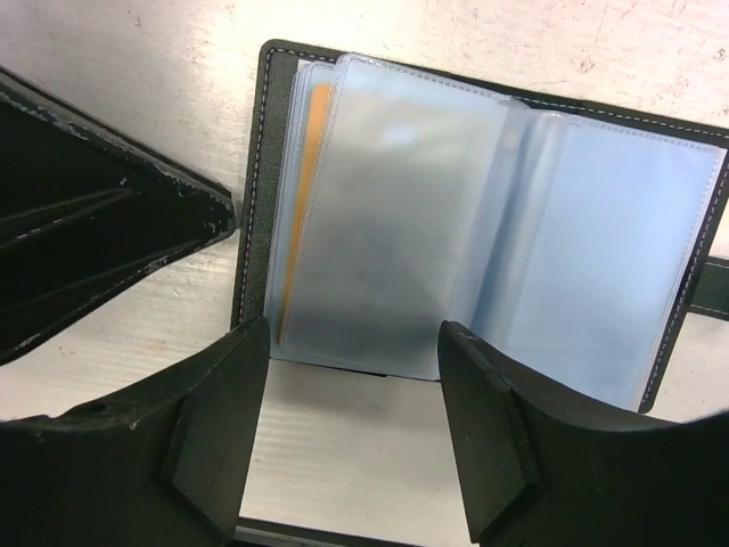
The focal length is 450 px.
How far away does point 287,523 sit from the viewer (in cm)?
18.2

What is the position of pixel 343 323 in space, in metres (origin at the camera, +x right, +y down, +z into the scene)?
(-0.006, 0.017, 0.150)

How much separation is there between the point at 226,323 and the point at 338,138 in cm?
7.6

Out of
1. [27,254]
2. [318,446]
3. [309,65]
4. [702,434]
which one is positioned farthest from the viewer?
[318,446]

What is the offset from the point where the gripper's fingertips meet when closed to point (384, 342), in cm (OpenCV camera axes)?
(1.0, 0.5, 0.2)

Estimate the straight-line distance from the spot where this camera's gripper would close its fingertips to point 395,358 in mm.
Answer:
18

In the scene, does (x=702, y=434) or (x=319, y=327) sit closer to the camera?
(x=702, y=434)

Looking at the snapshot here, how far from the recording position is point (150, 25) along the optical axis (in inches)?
5.34

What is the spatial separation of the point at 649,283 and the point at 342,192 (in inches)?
4.32

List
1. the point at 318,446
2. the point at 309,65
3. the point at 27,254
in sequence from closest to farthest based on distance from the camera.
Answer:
1. the point at 27,254
2. the point at 309,65
3. the point at 318,446

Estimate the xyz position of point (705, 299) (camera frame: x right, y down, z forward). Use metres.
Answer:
(0.124, 0.010, 0.160)

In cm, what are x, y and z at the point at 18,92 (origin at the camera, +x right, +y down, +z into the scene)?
(-6.6, -3.4, 8.5)

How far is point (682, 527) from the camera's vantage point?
0.145 feet

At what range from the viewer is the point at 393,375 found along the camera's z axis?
0.160 m

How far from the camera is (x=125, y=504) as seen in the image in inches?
2.42

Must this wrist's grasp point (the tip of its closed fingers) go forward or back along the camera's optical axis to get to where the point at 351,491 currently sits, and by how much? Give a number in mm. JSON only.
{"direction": "forward", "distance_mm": 30}

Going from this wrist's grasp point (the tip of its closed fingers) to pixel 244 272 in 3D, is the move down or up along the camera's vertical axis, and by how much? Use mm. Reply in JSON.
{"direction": "up", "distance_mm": 18}

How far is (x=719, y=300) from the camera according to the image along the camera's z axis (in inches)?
6.32

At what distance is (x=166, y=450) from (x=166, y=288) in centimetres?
9.5

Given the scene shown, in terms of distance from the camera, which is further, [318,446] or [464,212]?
[318,446]

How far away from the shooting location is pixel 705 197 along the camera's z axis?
0.149m

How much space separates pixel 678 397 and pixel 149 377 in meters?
0.187

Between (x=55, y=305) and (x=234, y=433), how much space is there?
0.053 m

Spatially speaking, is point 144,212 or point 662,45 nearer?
point 144,212

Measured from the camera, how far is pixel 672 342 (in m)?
0.164

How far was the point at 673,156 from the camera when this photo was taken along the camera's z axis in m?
0.145

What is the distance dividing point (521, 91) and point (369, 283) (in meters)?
0.078
